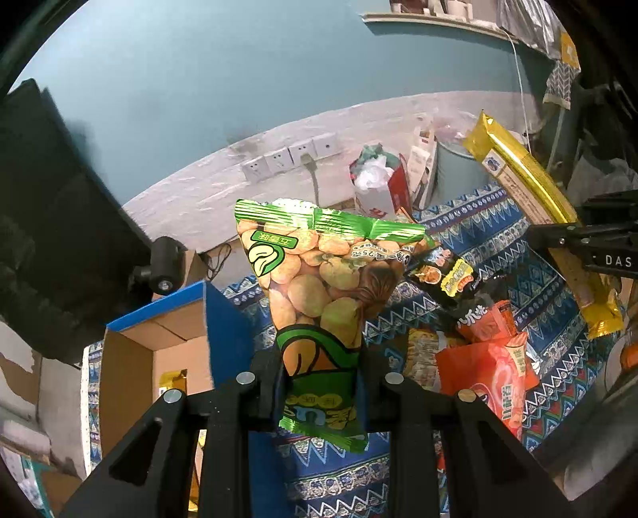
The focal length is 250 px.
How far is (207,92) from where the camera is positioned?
0.53 metres

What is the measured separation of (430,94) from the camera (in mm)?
649

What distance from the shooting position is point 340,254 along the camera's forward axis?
9.2 centimetres

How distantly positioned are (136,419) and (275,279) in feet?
1.26

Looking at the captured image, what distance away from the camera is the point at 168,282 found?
75.9cm

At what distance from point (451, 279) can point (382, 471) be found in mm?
253

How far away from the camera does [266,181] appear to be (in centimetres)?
82.3

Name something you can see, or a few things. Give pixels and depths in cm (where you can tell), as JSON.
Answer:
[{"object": "open blue cardboard box", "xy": [160, 343], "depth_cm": 34.2}, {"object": "gold packet", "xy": [172, 383]}, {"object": "red-white bag", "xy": [382, 191], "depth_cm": 68.1}, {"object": "orange-red bag", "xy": [494, 379], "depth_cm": 16.6}, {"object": "grey bin", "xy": [459, 171], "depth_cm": 69.4}, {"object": "patterned cloth", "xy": [470, 235], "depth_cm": 35.1}]

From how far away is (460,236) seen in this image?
355 millimetres

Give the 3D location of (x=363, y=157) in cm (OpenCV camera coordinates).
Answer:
(14.8, -36.3, 73.2)

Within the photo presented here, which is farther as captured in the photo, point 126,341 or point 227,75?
point 227,75

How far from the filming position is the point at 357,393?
0.08m

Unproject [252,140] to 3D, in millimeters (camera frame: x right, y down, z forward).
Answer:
(-211, -416, 693)

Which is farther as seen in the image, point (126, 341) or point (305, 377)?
point (126, 341)

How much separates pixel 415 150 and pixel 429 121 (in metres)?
0.13

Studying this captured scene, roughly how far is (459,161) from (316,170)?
51.0 cm

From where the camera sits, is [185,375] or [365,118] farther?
[365,118]

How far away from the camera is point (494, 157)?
145 millimetres
